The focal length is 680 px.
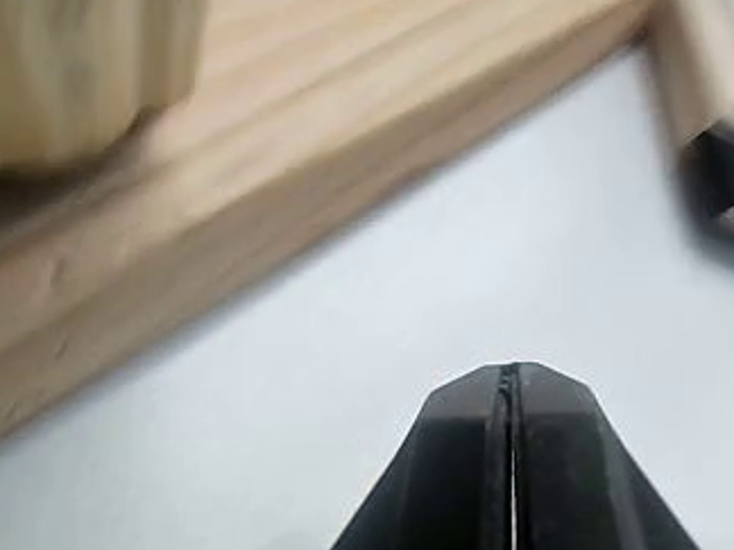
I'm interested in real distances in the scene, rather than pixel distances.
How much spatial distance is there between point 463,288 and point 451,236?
0.013m

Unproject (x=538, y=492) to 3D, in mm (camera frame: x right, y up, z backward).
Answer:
(16, -21, -63)

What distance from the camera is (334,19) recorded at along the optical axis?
147mm

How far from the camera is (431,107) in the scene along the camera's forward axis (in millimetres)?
143

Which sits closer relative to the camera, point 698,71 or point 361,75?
point 361,75

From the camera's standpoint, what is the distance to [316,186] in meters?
0.128

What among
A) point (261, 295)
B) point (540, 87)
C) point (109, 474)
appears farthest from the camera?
point (540, 87)

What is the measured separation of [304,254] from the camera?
13.2cm

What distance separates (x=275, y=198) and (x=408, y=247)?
0.030 meters

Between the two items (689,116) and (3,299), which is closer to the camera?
(3,299)

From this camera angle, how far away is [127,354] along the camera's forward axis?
0.113 meters

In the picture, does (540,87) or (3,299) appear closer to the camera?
(3,299)

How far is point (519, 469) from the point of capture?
6.7 centimetres

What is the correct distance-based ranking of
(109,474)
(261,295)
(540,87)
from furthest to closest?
1. (540,87)
2. (261,295)
3. (109,474)

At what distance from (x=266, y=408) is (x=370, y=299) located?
29 millimetres

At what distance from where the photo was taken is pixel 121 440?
0.104 m

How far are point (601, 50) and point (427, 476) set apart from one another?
172 mm

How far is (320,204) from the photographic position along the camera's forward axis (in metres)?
0.131

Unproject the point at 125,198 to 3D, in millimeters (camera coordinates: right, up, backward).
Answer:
(-36, 11, -114)

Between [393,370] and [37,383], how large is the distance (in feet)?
0.173

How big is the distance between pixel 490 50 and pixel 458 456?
0.374 feet

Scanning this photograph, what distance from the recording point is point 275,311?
123 millimetres

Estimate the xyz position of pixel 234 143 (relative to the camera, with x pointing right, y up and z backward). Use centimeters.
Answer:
(-2.1, 2.1, -12.1)
